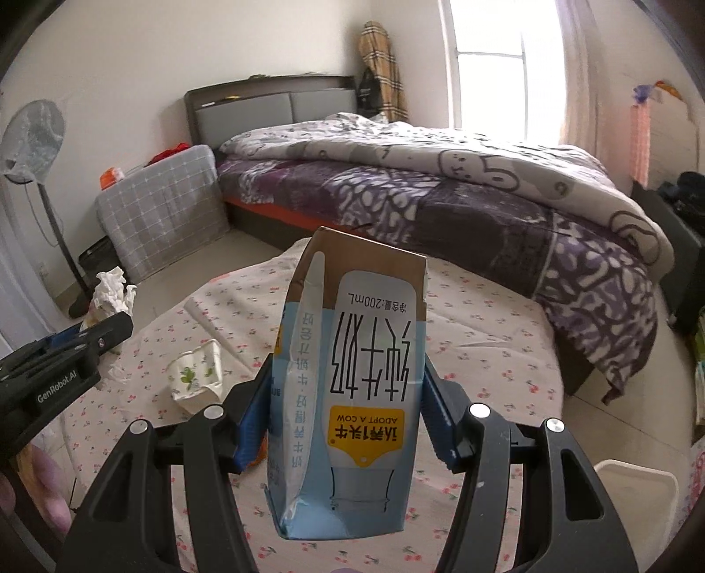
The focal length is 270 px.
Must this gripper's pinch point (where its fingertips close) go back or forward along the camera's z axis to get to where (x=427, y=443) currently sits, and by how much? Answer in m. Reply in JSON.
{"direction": "forward", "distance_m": 0.102}

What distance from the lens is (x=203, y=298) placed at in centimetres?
45.6

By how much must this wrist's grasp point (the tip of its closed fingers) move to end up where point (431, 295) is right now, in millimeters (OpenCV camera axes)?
(125, -31, 263)

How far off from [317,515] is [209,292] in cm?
47.3

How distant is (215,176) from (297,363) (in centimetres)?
143.6

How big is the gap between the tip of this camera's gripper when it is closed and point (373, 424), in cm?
4.0

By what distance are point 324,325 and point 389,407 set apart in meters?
0.04

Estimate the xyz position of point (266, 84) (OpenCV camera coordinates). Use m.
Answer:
(-0.579, -1.490, 1.467)

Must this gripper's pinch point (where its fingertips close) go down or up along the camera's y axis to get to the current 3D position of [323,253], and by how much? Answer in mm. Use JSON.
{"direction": "up", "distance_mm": 51}

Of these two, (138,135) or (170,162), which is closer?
(170,162)

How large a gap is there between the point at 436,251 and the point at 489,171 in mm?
238

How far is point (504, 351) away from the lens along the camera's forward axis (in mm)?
298

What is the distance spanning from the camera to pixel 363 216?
2.060 feet

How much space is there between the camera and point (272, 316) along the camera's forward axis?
0.40 metres

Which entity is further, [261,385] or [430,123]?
[430,123]

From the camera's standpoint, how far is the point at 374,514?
0.256 ft

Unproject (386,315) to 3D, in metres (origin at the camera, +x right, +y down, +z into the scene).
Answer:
(0.015, 0.009, 0.104)

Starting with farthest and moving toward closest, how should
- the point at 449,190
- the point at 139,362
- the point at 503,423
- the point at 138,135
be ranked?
the point at 138,135, the point at 449,190, the point at 139,362, the point at 503,423

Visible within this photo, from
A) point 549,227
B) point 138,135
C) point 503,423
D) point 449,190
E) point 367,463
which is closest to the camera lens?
point 503,423

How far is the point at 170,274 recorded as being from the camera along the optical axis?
112.4cm

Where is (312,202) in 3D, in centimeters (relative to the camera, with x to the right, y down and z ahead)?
(-9.9, -25.5, 74.4)

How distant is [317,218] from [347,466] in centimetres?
72.1

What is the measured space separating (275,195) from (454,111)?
2185mm

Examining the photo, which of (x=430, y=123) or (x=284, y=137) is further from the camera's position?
(x=430, y=123)

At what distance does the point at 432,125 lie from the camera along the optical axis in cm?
223.4

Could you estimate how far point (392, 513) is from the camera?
7.9 centimetres

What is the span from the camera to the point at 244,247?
122.6 cm
